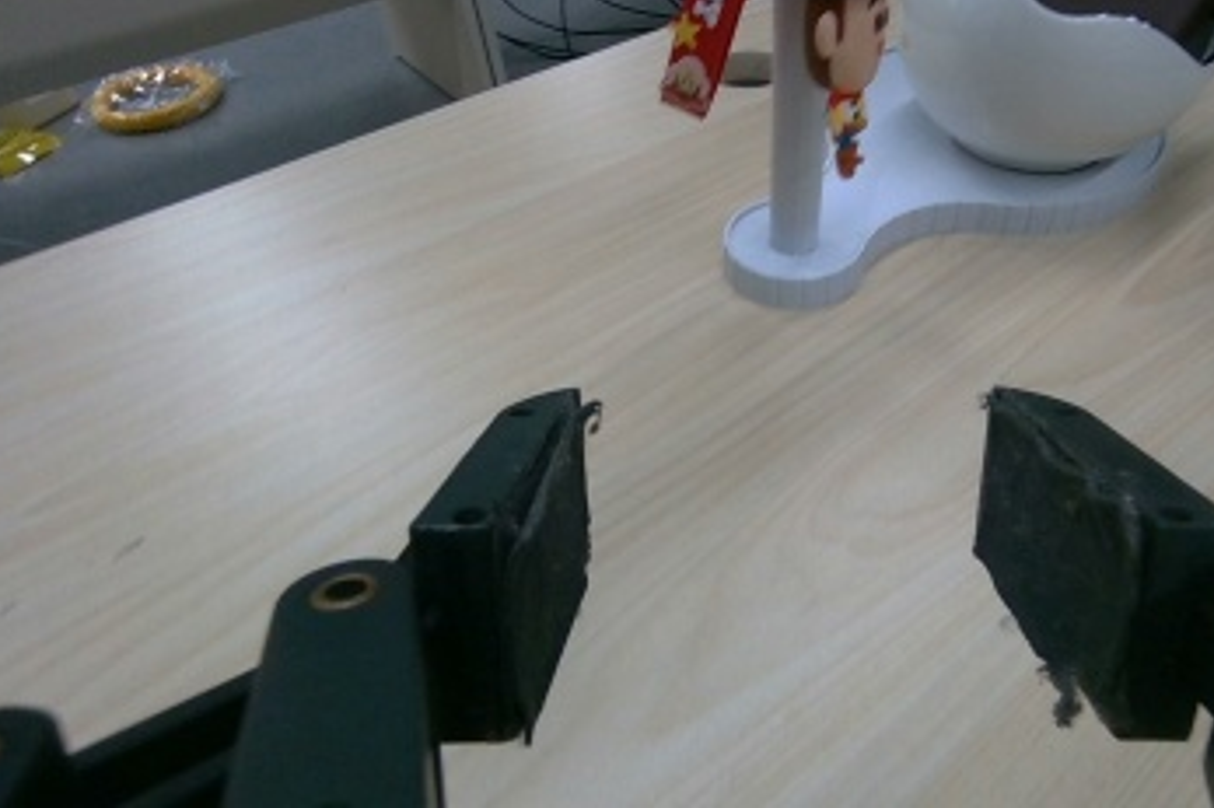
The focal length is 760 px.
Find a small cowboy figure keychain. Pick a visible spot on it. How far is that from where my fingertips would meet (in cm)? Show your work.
Where the fingertips would meet: pixel (789, 438), depth ≈ 11.4 cm
Small cowboy figure keychain: pixel (834, 57), depth ≈ 23.9 cm
Ahead = object depth - fingertip depth = 23.9 - 11.4 = 12.5 cm
Right of the fingertips ≈ 2.5 cm
Down from the fingertips ≈ -11.2 cm
Straight-line distance = sqrt(ahead^2 + right^2 + down^2) = sqrt(12.5^2 + 2.5^2 + (-11.2)^2) = 17.0 cm
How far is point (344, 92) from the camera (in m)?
1.77
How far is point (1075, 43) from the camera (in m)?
0.27
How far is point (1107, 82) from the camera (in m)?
0.28
